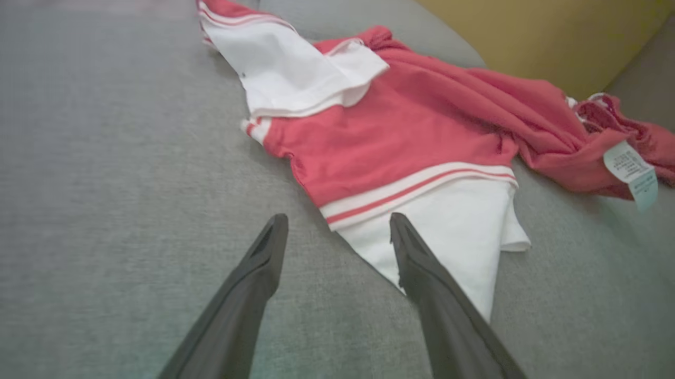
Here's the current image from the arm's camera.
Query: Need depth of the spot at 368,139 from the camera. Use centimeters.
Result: 19.1 cm
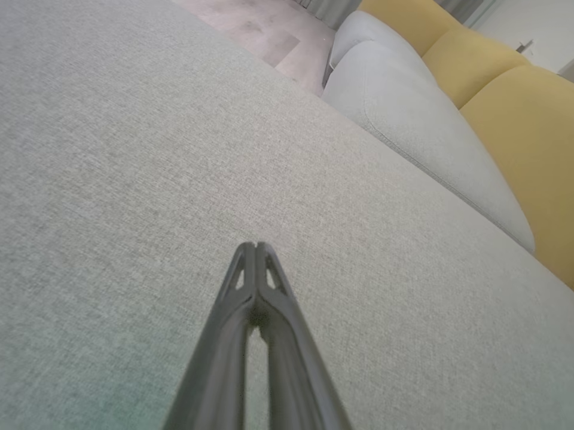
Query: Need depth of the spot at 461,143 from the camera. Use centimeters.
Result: 76.8 cm
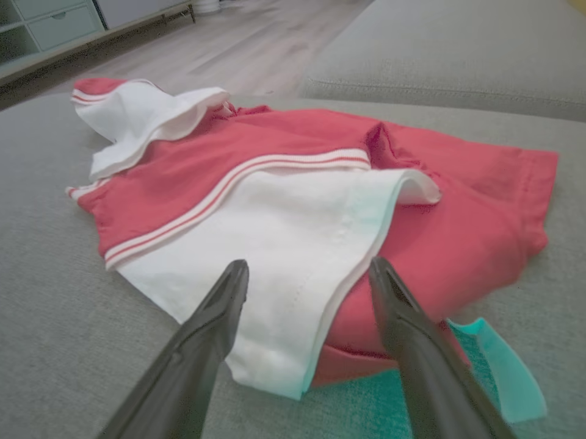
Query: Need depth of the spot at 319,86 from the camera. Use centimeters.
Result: 49.6 cm
